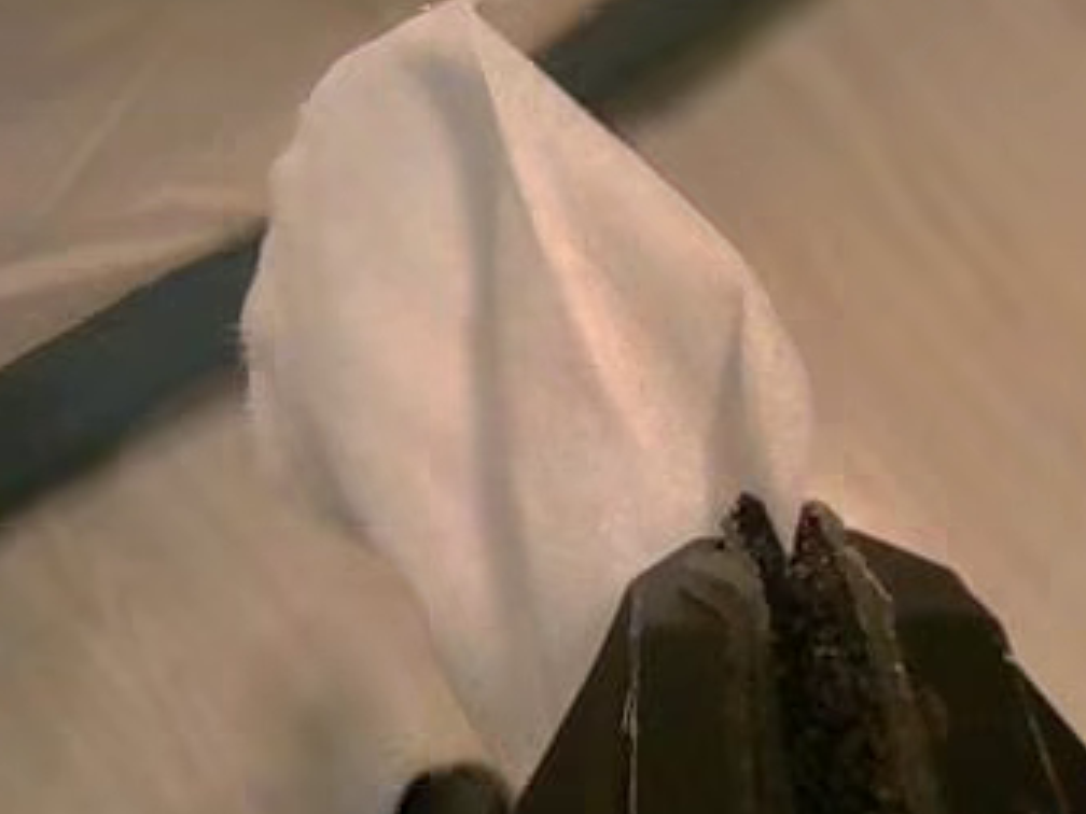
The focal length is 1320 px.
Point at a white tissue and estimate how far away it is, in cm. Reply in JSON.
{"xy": [525, 376], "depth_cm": 11.9}
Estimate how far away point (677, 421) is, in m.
0.110
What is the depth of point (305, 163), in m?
0.139
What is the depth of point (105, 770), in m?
0.656
